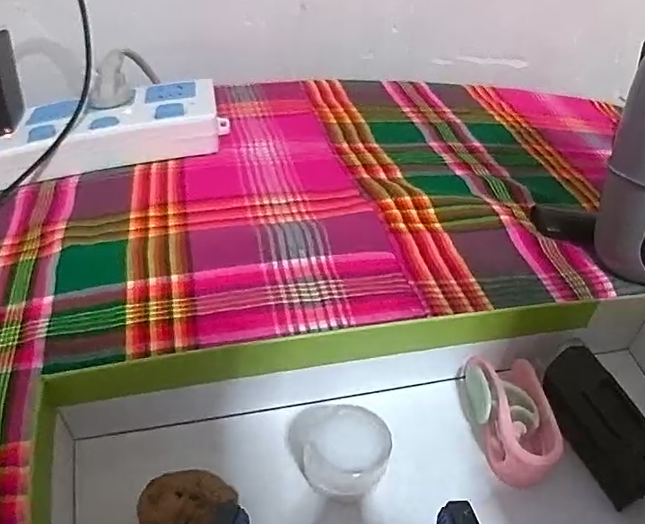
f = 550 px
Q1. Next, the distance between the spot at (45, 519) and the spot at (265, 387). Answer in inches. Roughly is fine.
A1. Estimated: 3 in.

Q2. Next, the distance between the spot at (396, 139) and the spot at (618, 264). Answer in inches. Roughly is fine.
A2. Estimated: 7 in.

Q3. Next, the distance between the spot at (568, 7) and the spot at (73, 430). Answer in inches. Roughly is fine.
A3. Estimated: 22 in.

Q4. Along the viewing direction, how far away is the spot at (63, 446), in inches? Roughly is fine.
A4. It's roughly 6 in from the lens.

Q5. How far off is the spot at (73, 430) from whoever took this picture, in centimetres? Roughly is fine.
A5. Close to 17 cm.

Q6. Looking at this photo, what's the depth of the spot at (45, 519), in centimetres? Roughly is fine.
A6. It's 13 cm away.

